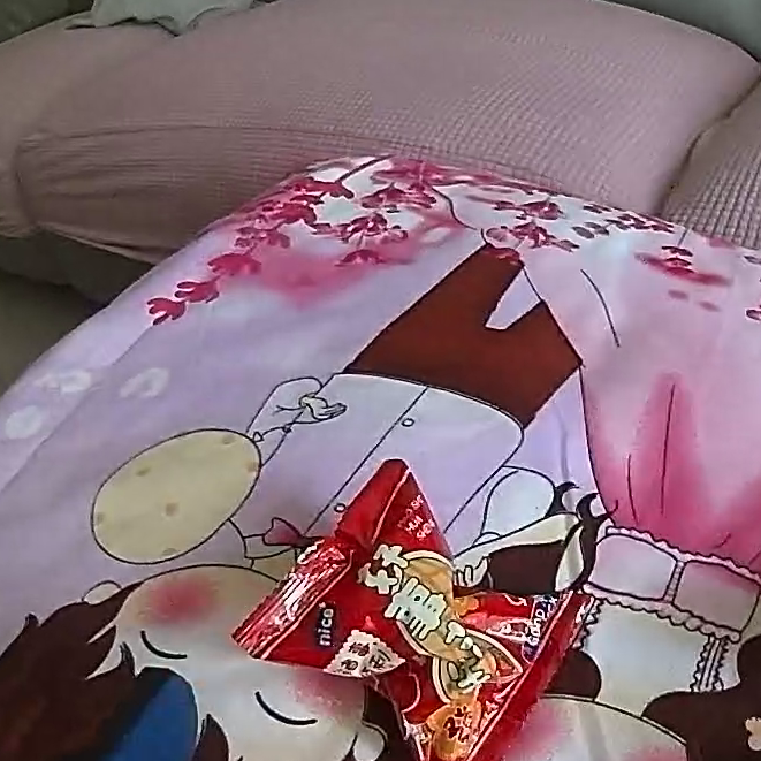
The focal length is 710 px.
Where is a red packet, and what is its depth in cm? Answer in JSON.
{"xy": [370, 601], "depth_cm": 18.2}
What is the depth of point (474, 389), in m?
0.280
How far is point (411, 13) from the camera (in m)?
0.717
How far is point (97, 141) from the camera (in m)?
0.627
